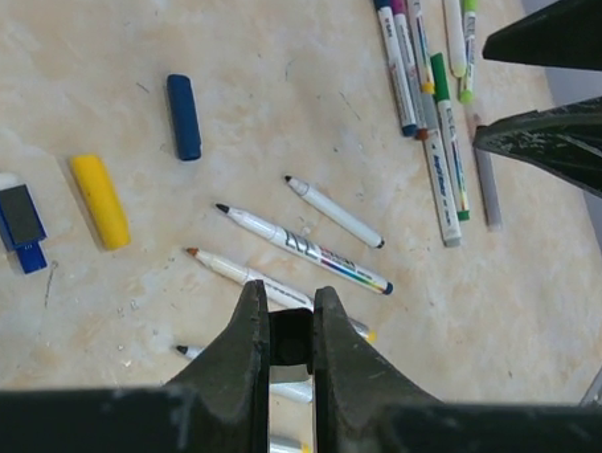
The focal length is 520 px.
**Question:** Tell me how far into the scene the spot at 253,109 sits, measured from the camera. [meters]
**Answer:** Around 0.297 m.

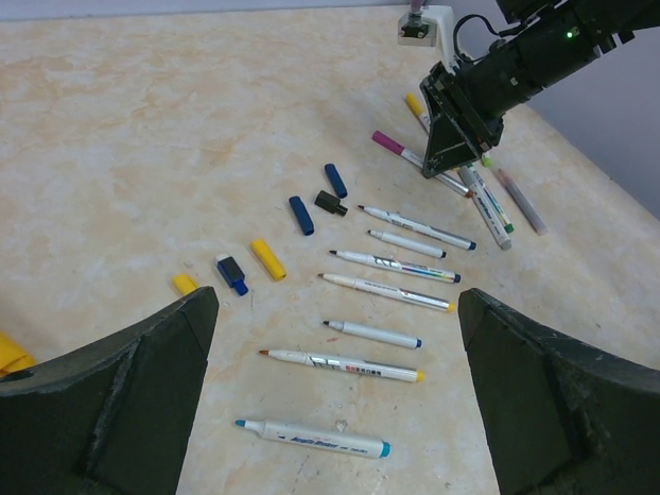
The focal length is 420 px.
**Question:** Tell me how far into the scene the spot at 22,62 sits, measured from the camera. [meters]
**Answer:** Around 0.424 m.

